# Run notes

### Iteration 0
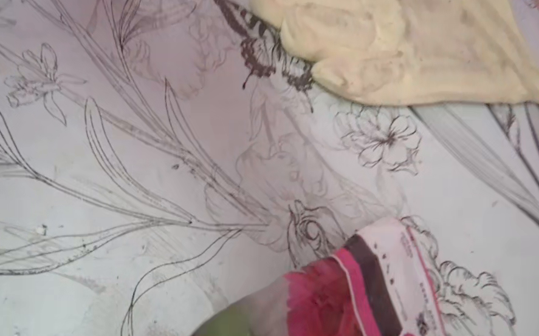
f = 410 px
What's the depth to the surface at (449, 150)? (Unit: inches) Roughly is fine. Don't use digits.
twelve inches
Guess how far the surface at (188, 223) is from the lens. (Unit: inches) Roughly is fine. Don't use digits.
seven inches
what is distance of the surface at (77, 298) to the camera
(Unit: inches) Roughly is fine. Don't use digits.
six inches
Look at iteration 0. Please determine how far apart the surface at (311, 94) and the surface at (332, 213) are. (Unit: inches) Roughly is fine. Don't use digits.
three inches

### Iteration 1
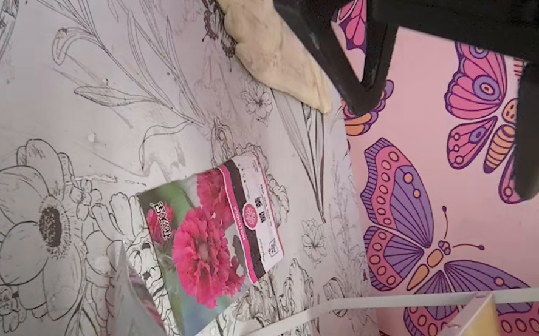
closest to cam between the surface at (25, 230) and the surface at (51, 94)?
the surface at (25, 230)
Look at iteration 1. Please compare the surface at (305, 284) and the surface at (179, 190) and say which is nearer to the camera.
the surface at (179, 190)
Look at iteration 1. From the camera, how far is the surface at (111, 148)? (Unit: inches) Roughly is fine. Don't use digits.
eleven inches
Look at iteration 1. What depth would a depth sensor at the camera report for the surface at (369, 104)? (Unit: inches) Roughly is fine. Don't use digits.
nine inches
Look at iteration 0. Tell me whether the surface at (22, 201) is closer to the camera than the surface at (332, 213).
yes
